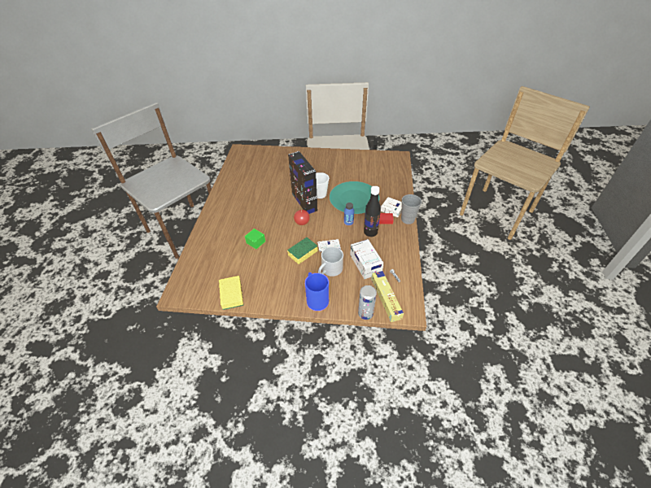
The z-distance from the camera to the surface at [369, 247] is 1.44 m.
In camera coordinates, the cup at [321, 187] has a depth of 1.68 m.
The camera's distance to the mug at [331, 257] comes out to 1.47 m.
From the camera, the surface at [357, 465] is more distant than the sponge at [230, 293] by 0.40 m.
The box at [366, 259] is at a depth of 1.40 m.
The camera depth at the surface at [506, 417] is 1.88 m.
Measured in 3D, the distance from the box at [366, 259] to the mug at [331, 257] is 0.15 m.
